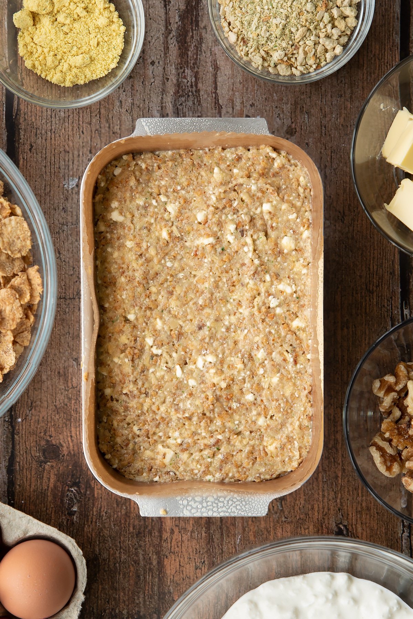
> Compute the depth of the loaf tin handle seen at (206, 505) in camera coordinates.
Around 17.7in
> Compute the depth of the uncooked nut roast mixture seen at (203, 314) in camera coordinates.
Around 17.7in
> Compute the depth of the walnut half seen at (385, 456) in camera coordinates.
Around 17.8in
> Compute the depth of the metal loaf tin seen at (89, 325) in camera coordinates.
Around 17.4in
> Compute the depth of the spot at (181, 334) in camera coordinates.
Around 17.8in
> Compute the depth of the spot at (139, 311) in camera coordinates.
Around 17.8in
